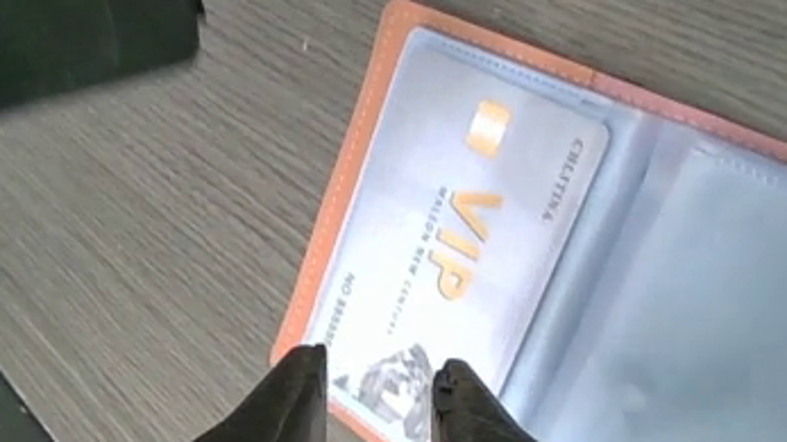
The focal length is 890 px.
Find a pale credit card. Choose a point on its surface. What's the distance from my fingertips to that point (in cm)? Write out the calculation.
Where the fingertips would meet: pixel (374, 374), depth ≈ 14.9 cm
Pale credit card: pixel (481, 164), depth ≈ 19.8 cm
Forward = object depth - fingertip depth = 19.8 - 14.9 = 4.9 cm
Right of the fingertips ≈ 2.3 cm
Down from the fingertips ≈ -4.1 cm
Distance = sqrt(forward^2 + right^2 + down^2) = sqrt(4.9^2 + 2.3^2 + (-4.1)^2) = 6.8 cm
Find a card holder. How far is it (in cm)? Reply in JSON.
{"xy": [758, 325], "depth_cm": 16.2}
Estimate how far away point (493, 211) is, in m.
0.197
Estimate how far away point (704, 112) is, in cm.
17.3
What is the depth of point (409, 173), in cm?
21.0
